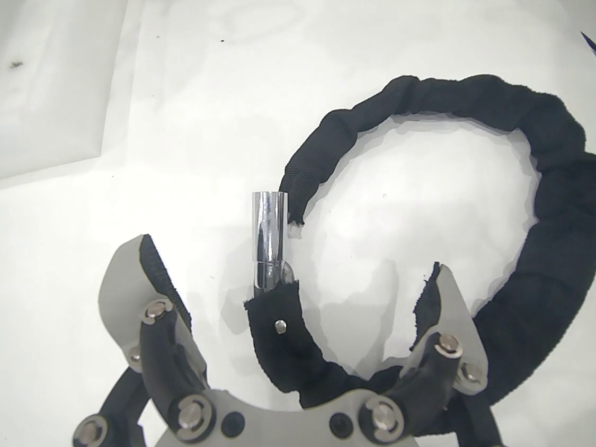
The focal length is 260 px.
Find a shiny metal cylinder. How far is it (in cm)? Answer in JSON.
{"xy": [267, 239], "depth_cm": 13.0}
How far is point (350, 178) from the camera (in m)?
0.169
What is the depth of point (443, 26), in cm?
19.2
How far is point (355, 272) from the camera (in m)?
0.154
